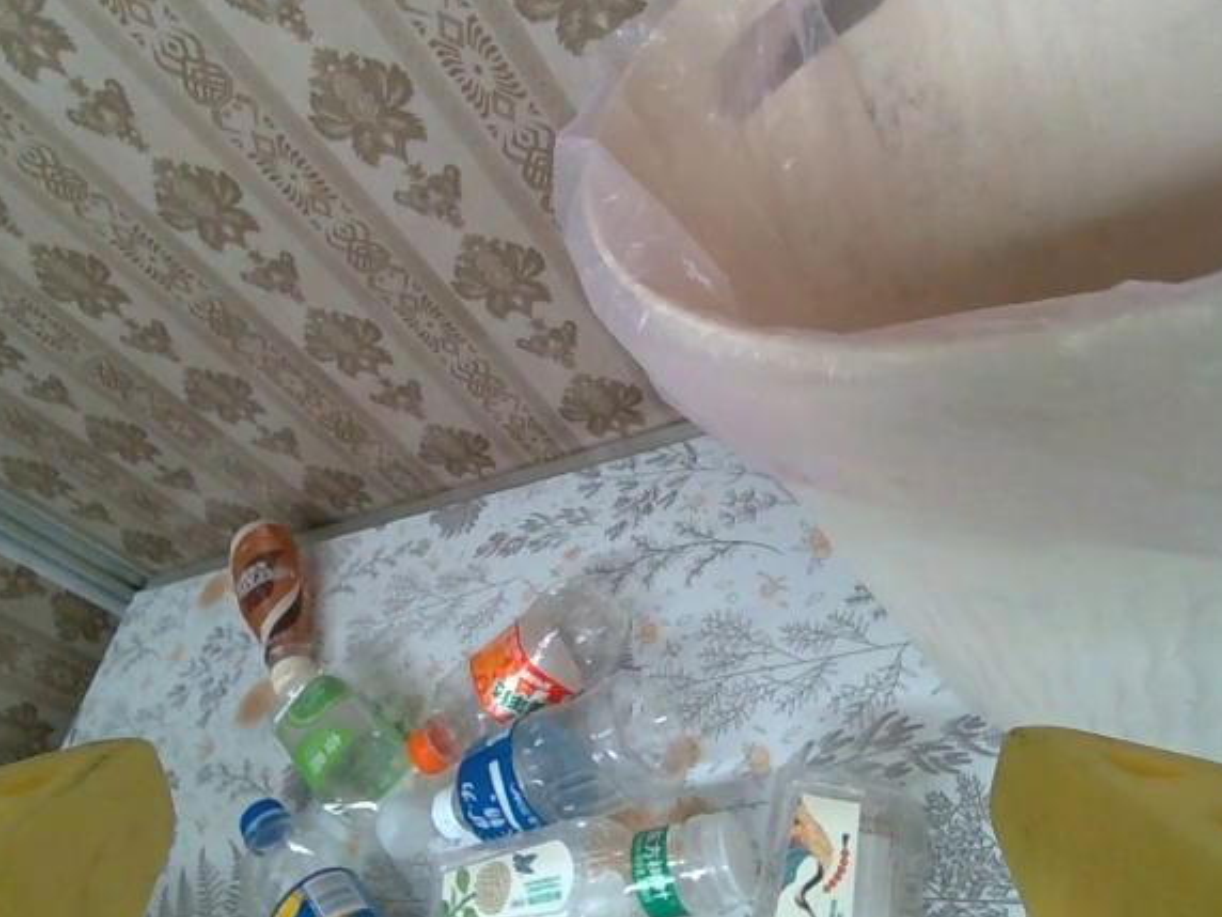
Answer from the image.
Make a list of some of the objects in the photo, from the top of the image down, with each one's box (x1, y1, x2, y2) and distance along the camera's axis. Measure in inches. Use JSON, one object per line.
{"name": "clear plastic bottle", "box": [410, 584, 628, 774], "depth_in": 19.4}
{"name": "clear plastic bottle", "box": [271, 656, 410, 812], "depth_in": 20.2}
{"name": "clear plastic bottle", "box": [376, 671, 690, 859], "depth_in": 16.2}
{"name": "clear plastic container", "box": [372, 772, 479, 889], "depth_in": 18.9}

